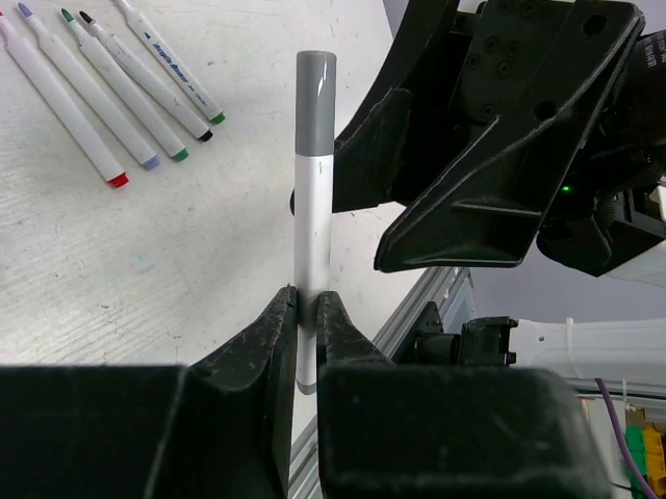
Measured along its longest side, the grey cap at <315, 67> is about three centimetres.
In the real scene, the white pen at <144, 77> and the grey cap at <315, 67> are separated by twenty-two centimetres, point to point.
